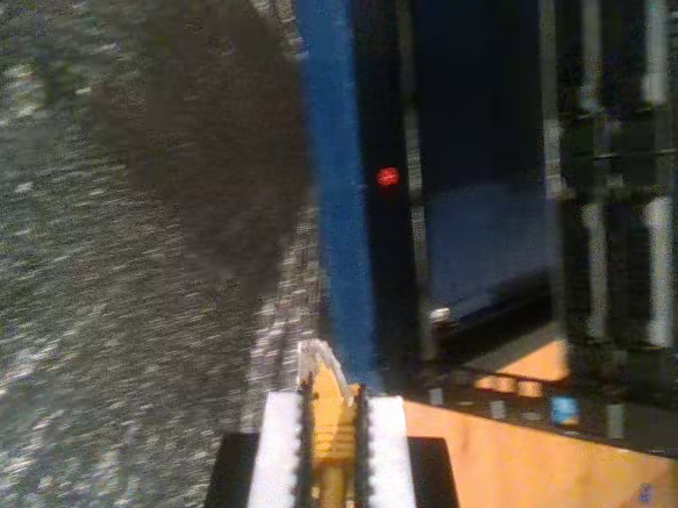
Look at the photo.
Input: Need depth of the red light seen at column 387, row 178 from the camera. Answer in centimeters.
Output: 41.5 centimeters, roughly.
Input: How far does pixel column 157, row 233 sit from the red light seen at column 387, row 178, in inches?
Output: About 6.1 inches apart.
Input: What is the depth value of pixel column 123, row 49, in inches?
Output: Close to 11.5 inches.
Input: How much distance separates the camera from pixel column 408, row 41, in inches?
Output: 16.5 inches.
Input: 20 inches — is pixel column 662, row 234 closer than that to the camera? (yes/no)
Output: Yes
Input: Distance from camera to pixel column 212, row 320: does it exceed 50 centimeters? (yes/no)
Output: No
